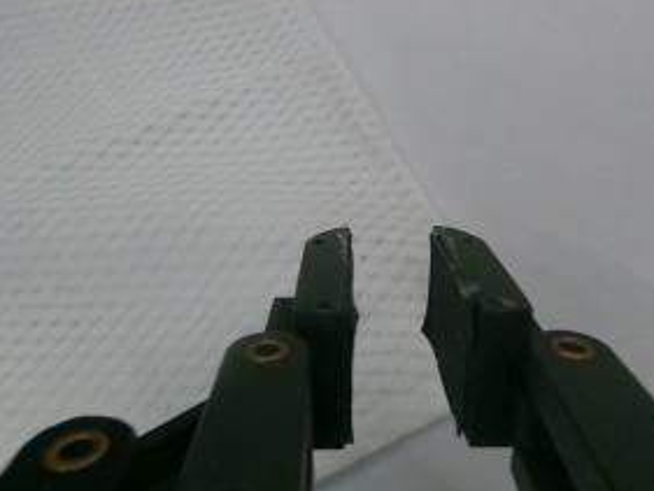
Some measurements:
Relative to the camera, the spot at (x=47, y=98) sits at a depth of 9.5 in.
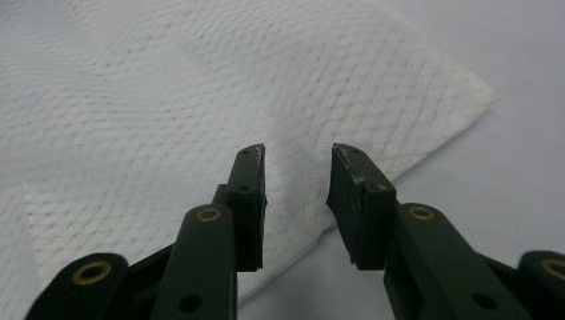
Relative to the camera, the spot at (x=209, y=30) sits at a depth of 6.5 in.
